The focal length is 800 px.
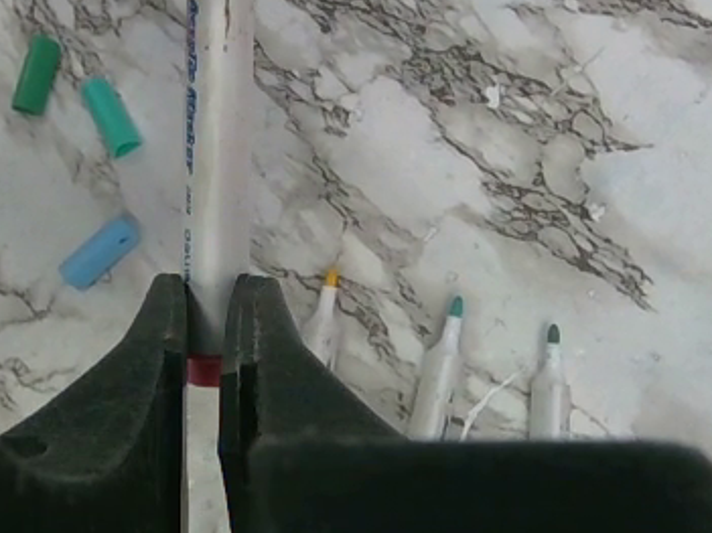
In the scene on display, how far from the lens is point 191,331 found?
11.2 centimetres

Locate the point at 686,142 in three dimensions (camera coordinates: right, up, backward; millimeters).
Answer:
(118, 45, -300)

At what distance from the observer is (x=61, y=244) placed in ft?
0.967

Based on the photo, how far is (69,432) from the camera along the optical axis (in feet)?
0.253

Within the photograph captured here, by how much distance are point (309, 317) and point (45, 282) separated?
101 millimetres

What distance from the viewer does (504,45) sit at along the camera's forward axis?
303mm

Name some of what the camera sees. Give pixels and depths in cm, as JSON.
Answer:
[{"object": "pen barrel", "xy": [216, 108], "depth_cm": 14.0}]

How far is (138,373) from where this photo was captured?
0.095 metres

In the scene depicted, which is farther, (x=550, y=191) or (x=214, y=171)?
(x=550, y=191)

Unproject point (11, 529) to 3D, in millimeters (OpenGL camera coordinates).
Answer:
(-14, -11, -32)

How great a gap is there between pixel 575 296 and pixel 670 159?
6.1cm

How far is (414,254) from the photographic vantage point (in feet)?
0.968

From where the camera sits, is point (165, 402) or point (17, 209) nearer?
point (165, 402)

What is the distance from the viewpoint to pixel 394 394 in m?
0.290

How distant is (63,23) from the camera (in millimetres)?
303

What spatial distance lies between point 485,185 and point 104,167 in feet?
0.471

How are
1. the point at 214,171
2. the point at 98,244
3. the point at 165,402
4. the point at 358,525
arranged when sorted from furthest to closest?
the point at 98,244 → the point at 214,171 → the point at 165,402 → the point at 358,525
